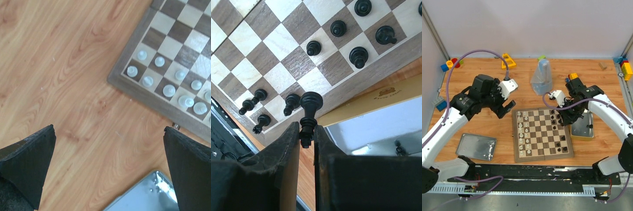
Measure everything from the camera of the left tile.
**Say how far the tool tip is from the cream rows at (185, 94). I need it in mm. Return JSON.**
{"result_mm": 207}

